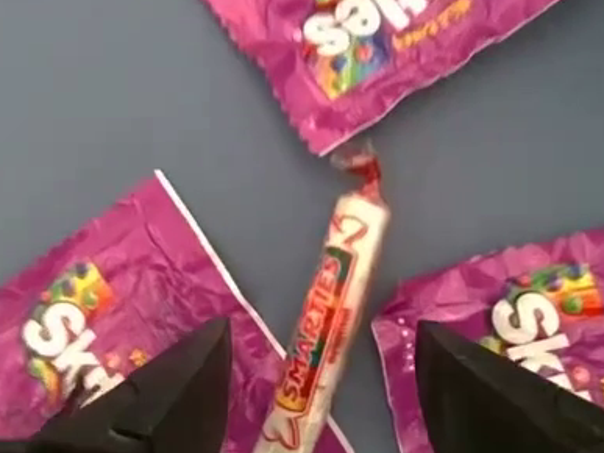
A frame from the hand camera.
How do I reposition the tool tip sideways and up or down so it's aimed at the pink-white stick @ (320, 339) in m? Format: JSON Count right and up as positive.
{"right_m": -0.002, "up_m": 0.000}

